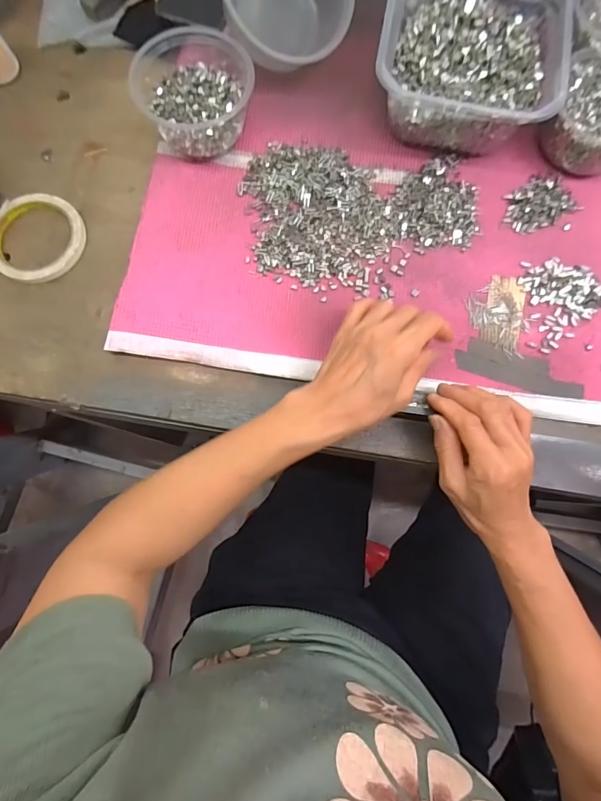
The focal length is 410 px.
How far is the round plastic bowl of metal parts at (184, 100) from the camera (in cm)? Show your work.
Edge pixels: (191, 25), (191, 158)
Actual size ≈ 13.6 cm
Apparent size = 158 − 25 = 133 px
Distance from the camera = focal length × actual size ÷ apparent size = 410 × 13.6 ÷ 133 = 41.9 cm
